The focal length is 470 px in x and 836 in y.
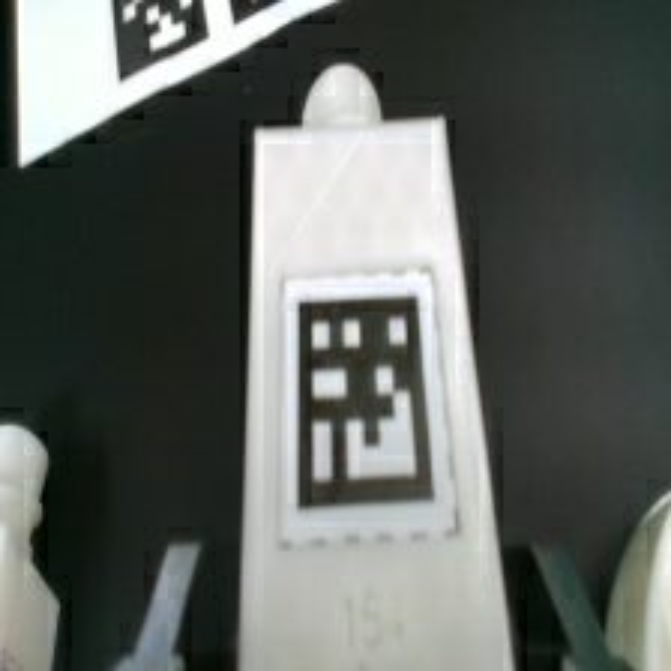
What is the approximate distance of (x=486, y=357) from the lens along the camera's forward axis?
19.2cm

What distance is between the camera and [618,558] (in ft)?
0.552

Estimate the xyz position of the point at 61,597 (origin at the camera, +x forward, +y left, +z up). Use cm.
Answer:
(18.0, 10.6, -5.7)

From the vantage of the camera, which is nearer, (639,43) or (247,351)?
(247,351)

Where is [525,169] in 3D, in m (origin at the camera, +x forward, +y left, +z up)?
(0.214, -0.084, 0.041)

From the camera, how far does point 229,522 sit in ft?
0.599

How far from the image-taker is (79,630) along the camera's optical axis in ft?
0.579

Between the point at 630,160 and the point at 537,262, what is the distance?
0.173ft

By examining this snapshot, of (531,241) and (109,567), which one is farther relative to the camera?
(531,241)

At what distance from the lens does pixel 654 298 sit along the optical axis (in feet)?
0.632

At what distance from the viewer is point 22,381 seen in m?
0.206

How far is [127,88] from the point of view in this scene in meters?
0.244

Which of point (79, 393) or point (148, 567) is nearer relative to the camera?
point (148, 567)

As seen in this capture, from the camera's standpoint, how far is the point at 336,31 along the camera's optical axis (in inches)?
9.61

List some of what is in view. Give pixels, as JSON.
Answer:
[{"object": "white stool leg", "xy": [360, 271]}]

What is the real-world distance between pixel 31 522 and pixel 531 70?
239mm

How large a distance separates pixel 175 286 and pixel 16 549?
3.28 inches

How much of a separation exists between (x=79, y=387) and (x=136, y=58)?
104 mm
